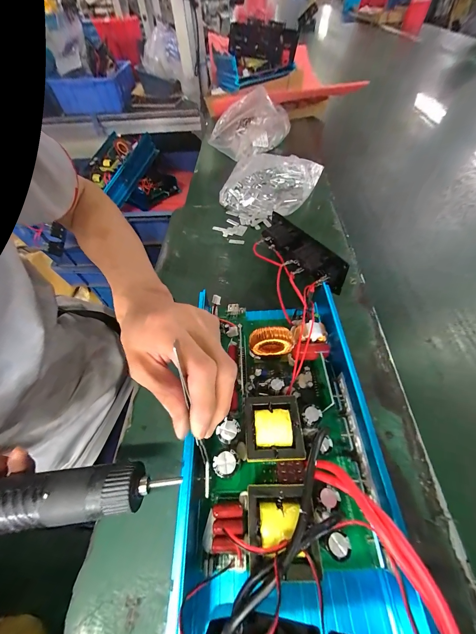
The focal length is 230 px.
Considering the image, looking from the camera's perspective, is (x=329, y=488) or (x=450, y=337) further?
(x=450, y=337)

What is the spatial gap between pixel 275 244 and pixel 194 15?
2.148 ft

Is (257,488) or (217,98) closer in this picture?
(257,488)

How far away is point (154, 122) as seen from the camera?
2.514 ft

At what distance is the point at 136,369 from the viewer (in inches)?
6.92

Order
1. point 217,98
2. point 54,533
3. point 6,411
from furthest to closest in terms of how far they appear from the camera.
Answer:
point 54,533
point 217,98
point 6,411

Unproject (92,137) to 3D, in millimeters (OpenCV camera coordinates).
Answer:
(-466, -578, 748)

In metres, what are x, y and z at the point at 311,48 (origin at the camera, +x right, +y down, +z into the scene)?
(0.327, -1.190, 1.032)

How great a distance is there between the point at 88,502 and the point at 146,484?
3.9 cm

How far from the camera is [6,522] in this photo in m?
0.16

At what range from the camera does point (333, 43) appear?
1.35 metres

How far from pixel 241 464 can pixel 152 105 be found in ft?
3.50

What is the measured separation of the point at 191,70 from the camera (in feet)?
2.15

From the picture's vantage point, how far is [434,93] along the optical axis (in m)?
1.21

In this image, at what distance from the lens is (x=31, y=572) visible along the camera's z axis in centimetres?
72.3

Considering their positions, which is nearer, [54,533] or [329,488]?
[329,488]

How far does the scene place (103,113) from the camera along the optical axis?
732 mm

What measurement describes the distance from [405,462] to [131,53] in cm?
137.4

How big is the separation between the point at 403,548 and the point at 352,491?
3.0 cm

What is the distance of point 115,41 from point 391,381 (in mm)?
1330

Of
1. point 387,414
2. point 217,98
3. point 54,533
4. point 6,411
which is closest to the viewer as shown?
point 387,414

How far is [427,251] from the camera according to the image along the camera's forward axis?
46.56 inches

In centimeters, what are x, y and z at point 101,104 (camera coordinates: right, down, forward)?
(-42.2, -65.5, 71.7)
